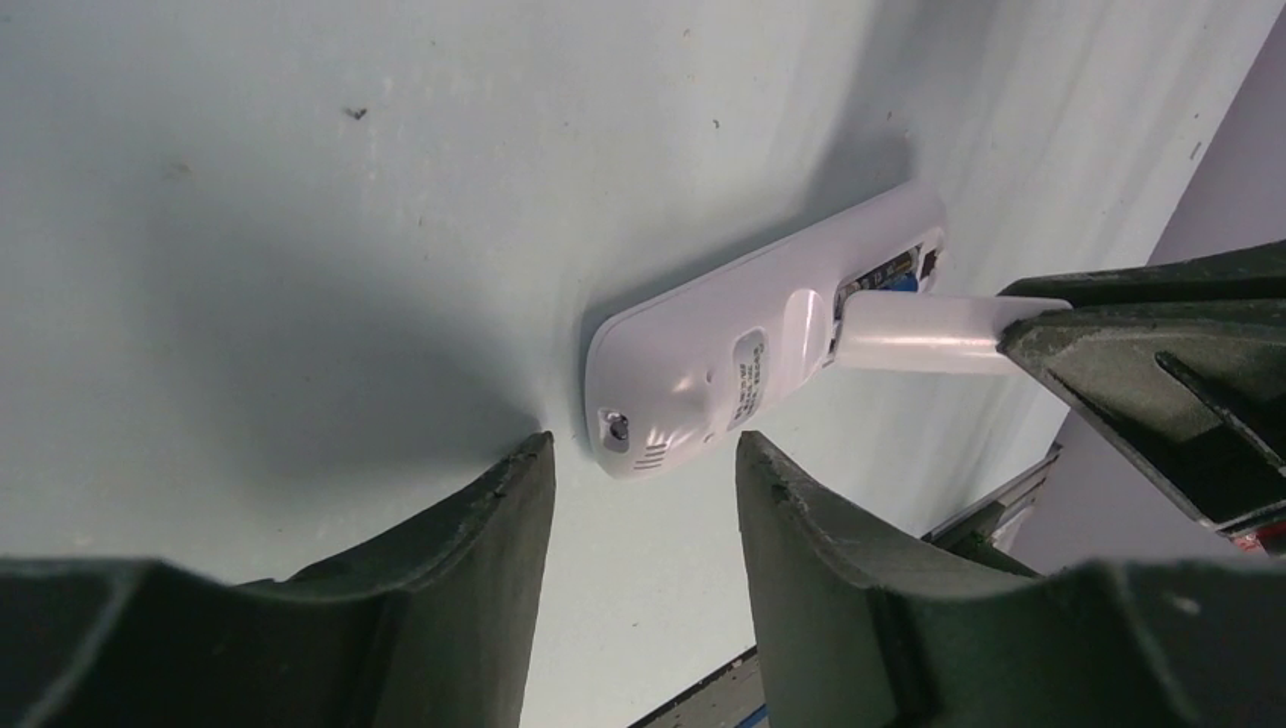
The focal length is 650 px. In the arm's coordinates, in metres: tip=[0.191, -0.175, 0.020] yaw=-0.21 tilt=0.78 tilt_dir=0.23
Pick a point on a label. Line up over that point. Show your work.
Label: at (752, 348)
Going straight down, the gripper lands at: (640, 448)
Gap right in the picture ≈ 0.032 m
Gap up in the picture ≈ 0.016 m
Picture right, in the arm's axes = (cos(yaw), sin(yaw)) = (cos(-0.21), sin(-0.21)) = (0.978, -0.208)
Picture up, in the arm's axes = (-sin(yaw), cos(yaw)) = (0.208, 0.978)
Move = gap right × picture right + gap up × picture up = 0.032 × (0.978, -0.208) + 0.016 × (0.208, 0.978) = (0.035, 0.009) m
Target = tip + move = (0.191, -0.175) + (0.035, 0.009) = (0.226, -0.166) m
Distance to move = √(0.035² + 0.009²) = 0.036 m
Lined up already (within 0.02 m)? 0.036 ≥ 0.02, so no
